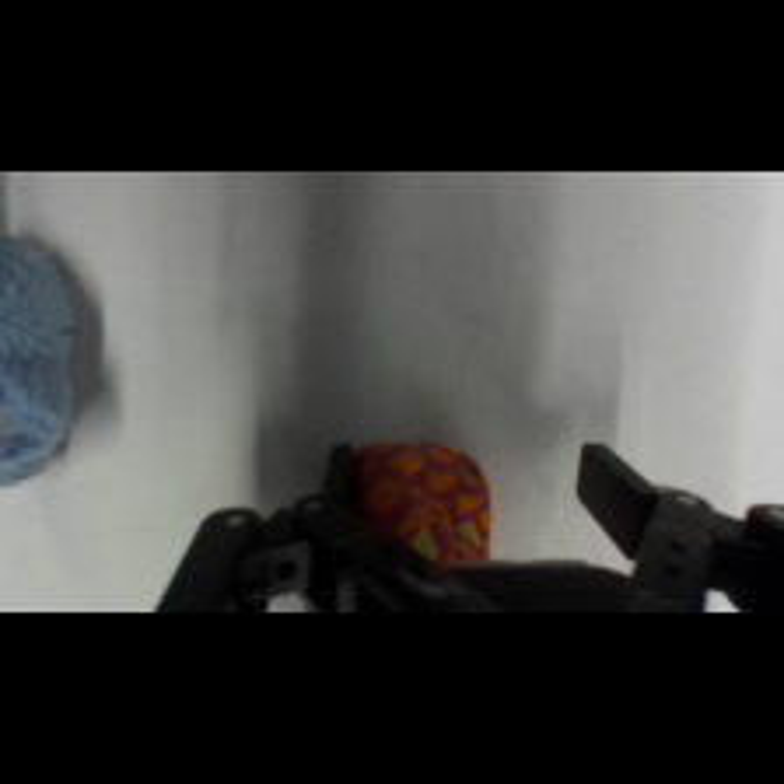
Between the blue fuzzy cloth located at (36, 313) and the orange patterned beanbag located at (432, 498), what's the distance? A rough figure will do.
13 centimeters.
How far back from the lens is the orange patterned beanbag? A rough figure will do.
13 centimeters.
